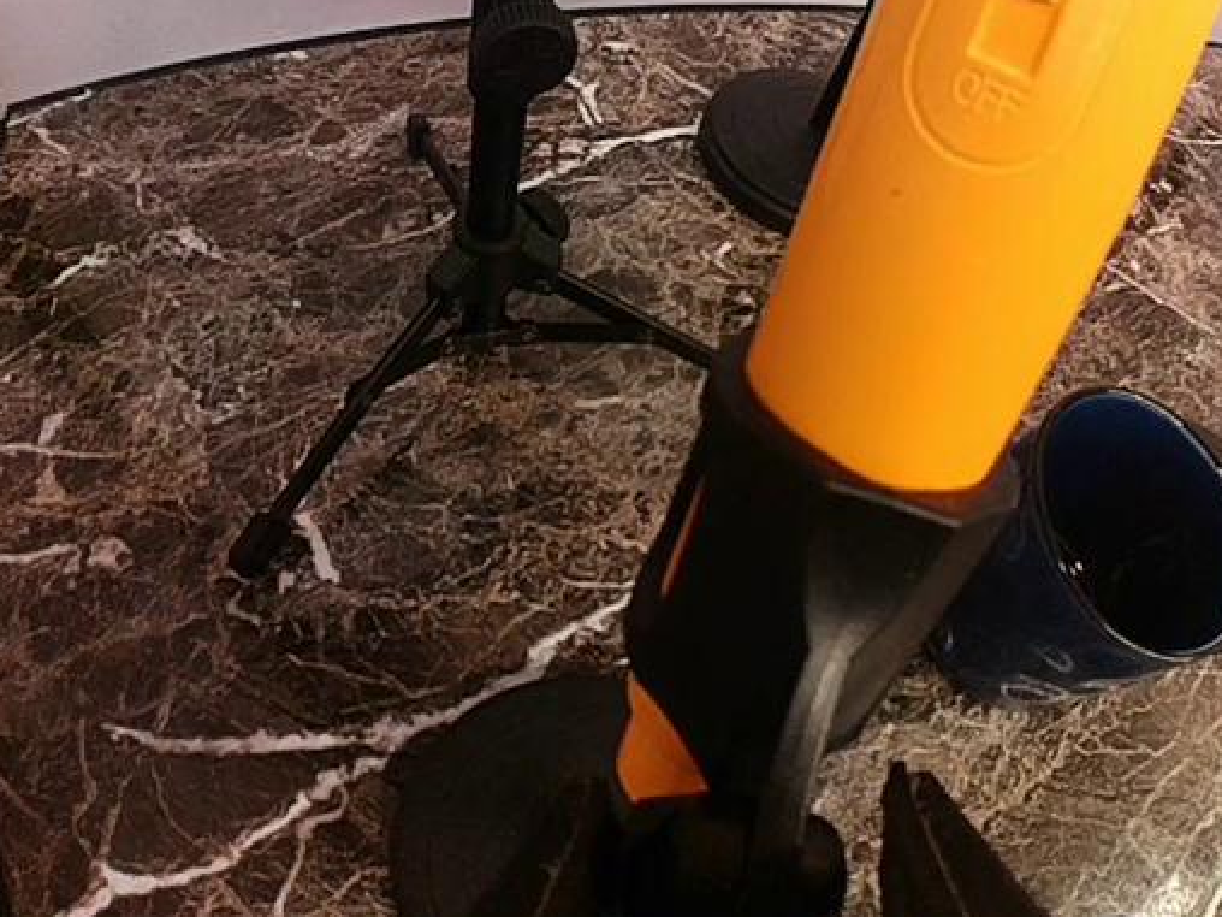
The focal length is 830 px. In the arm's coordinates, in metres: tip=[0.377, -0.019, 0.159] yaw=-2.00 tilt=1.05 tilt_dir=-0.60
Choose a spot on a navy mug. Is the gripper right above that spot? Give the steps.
Navy mug: at (1117, 576)
Where the gripper would land: (750, 814)
Offset right in the picture ≈ 0.176 m
Offset up in the picture ≈ 0.088 m
Picture right, in the arm's axes = (cos(yaw), sin(yaw)) = (cos(-2.00), sin(-2.00)) = (-0.416, -0.909)
Picture up, in the arm's axes = (-sin(yaw), cos(yaw)) = (0.909, -0.416)
Move = offset right · picture right + offset up · picture up = 0.176 · (-0.416, -0.909) + 0.088 · (0.909, -0.416) = (0.007, -0.197) m
New position = tip + move = (0.377, -0.019) + (0.007, -0.197) = (0.384, -0.216) m
Distance to move = √(0.007² + (-0.197)²) = 0.197 m
Lined up (within 0.02 m)? 0.197 ≥ 0.02, so no
